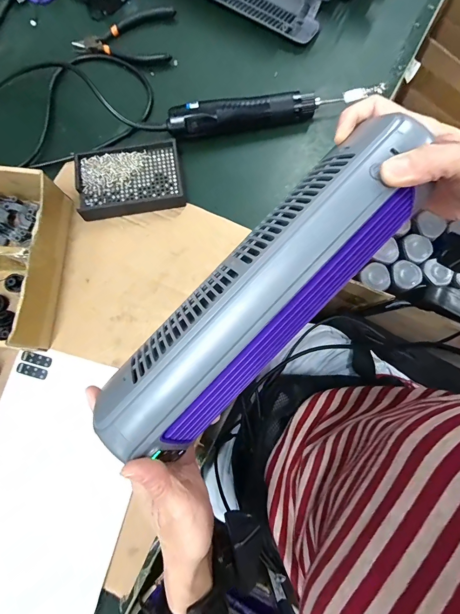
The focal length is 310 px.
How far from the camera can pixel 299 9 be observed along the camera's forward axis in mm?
442

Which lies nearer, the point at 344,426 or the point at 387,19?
the point at 344,426

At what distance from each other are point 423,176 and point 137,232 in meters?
0.321

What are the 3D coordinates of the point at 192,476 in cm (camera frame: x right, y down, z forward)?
(-3.2, 14.7, 26.7)

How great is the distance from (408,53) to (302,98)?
19.6 centimetres

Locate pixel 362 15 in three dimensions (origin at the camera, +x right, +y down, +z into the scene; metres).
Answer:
(0.199, -0.436, 0.458)

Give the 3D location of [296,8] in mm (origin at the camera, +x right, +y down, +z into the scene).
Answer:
(96, -433, 445)

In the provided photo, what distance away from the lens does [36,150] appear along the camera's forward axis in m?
0.442

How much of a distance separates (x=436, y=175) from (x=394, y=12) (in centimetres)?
45.5

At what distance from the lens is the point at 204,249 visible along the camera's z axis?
1.290 ft

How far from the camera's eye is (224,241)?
393mm

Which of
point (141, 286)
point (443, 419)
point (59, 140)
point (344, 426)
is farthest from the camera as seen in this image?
point (59, 140)

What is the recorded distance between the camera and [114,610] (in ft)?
1.045

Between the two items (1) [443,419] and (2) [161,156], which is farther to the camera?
(2) [161,156]

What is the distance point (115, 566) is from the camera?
324 millimetres

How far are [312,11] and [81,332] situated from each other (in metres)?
0.557

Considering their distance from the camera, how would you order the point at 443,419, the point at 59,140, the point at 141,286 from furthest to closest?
the point at 59,140 > the point at 141,286 > the point at 443,419

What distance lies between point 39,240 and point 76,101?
252 millimetres

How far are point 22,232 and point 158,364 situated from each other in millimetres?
307

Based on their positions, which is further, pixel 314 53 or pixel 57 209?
pixel 314 53

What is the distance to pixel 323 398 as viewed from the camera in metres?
0.422

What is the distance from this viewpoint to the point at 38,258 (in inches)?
13.43

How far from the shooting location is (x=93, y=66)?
44.1 centimetres
